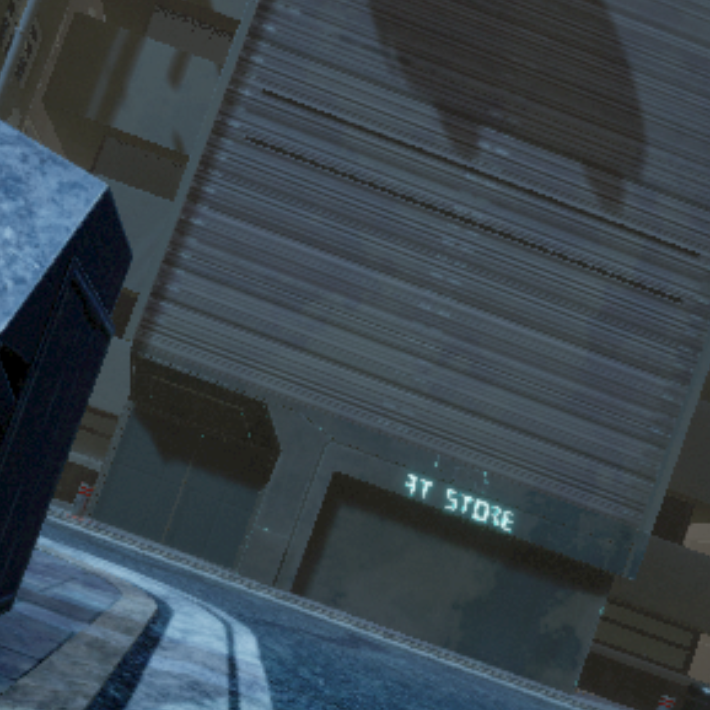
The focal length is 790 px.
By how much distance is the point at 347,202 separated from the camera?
1397 cm

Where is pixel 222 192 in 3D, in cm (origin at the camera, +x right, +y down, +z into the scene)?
(-229, -259, 1365)

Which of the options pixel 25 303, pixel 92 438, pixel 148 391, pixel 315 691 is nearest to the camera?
pixel 25 303

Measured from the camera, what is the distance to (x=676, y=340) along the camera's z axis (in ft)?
47.3

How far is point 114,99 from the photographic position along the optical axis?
16.8m

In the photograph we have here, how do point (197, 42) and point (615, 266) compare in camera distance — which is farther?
point (197, 42)

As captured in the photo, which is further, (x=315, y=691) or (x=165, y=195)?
(x=165, y=195)

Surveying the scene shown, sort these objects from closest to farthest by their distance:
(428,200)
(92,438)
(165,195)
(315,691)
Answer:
(315,691) < (428,200) < (92,438) < (165,195)

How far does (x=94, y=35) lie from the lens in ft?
55.8

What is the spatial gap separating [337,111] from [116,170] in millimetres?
5464

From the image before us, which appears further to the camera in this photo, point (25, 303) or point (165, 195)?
point (165, 195)

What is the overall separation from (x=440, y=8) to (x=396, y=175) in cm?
295

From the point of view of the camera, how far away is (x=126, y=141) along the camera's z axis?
17106 millimetres

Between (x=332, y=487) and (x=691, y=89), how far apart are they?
29.9ft

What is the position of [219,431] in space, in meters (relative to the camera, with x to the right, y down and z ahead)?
(-2.39, 1.37, 13.54)

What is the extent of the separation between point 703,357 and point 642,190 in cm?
301

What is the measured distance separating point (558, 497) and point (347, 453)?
3.63m

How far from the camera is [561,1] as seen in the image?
50.2 feet

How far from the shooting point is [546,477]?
13.6 meters

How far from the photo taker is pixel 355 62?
1447 centimetres

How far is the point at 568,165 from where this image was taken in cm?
1472

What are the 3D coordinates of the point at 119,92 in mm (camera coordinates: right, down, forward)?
(-4927, -5234, 16871)

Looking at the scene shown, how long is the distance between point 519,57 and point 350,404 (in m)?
6.55
